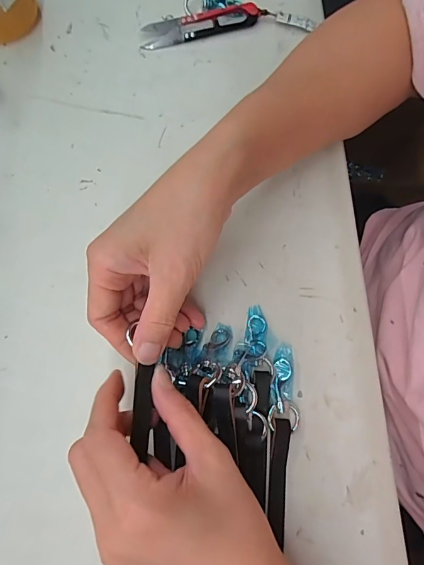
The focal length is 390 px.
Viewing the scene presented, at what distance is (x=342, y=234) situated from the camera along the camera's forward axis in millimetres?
301

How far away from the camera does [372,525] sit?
25.5cm

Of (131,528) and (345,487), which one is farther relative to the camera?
(345,487)

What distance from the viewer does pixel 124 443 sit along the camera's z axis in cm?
19.8

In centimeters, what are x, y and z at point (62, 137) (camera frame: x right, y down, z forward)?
(-12.6, -12.2, 32.4)

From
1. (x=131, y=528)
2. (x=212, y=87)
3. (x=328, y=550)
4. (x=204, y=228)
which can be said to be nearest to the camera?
(x=131, y=528)

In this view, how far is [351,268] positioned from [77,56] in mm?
301

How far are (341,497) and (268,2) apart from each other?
1.367 feet

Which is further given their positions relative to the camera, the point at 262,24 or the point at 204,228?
the point at 262,24

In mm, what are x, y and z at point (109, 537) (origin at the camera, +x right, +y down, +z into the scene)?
(-49, 122, 184)

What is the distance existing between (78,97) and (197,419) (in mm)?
284

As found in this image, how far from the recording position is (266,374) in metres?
0.272

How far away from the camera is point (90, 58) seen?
344mm

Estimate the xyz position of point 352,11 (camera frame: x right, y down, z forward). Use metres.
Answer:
(0.103, -0.199, 0.282)

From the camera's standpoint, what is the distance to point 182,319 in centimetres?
26.5

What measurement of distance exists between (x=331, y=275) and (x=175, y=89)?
0.677 ft

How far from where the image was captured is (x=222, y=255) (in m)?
0.297

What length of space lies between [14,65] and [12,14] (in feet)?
0.125

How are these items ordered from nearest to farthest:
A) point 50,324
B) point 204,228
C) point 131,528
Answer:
point 131,528
point 204,228
point 50,324

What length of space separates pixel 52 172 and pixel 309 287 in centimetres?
22.7

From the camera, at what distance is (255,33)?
34.5 cm

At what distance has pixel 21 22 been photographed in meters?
0.334

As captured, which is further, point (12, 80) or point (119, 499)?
point (12, 80)
